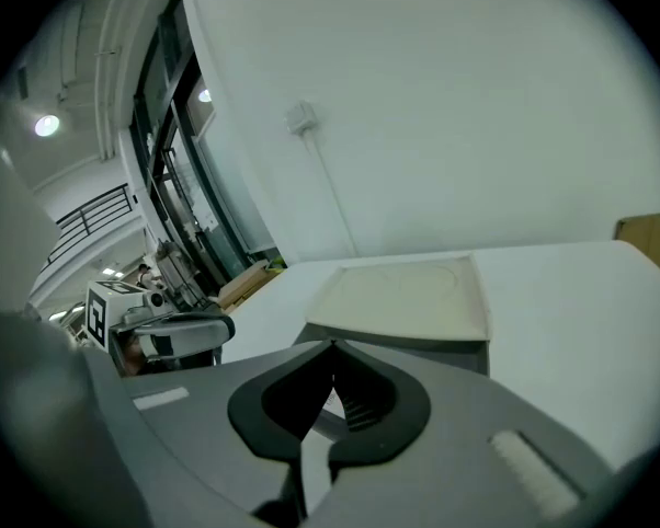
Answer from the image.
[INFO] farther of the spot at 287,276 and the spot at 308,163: The spot at 287,276
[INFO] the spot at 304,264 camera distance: 28.9 in
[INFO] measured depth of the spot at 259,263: 32.7 in
